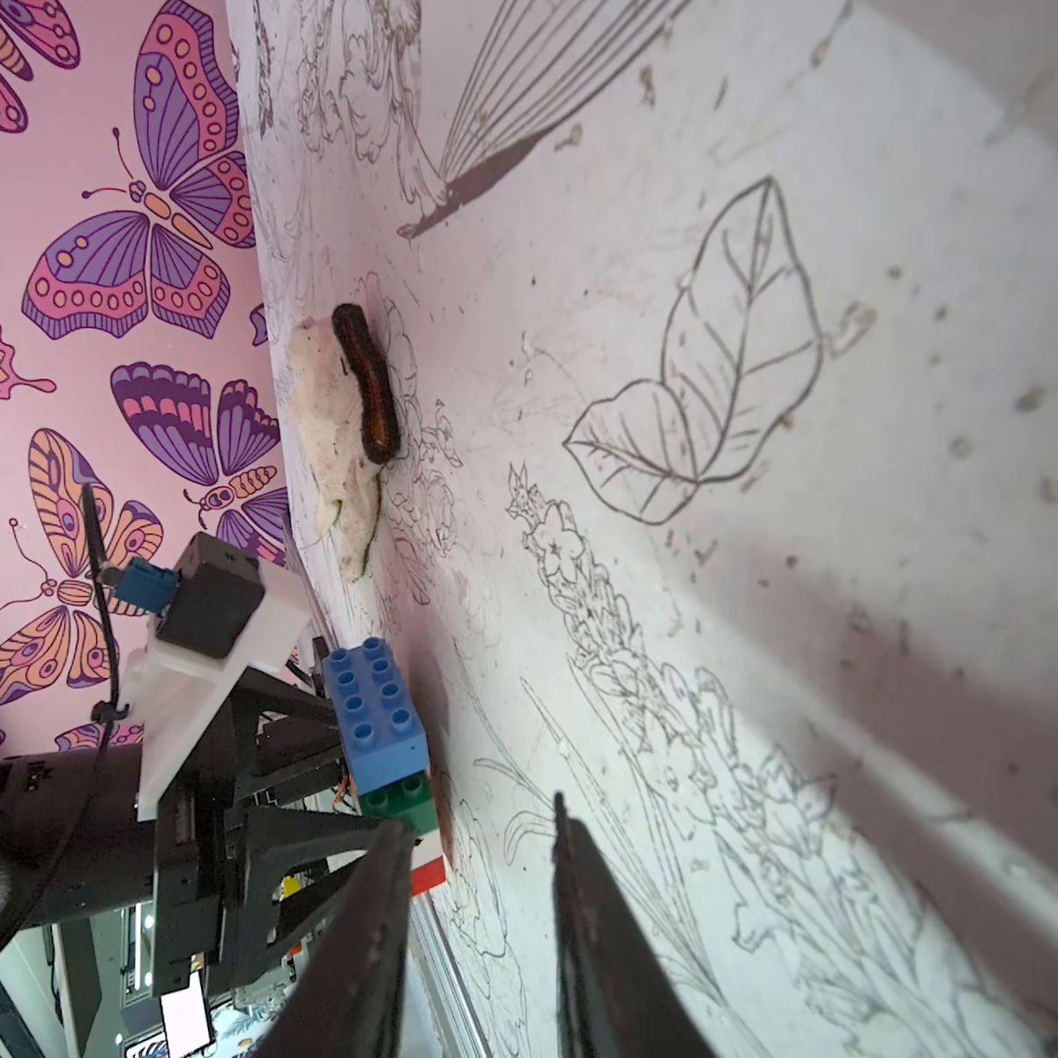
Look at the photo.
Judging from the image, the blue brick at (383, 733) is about 6.5 centimetres long.
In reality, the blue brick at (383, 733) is 3.1 centimetres wide.
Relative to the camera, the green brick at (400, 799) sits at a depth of 26.5 centimetres.
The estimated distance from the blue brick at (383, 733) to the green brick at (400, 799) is 3.7 centimetres.
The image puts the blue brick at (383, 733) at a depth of 24.8 centimetres.
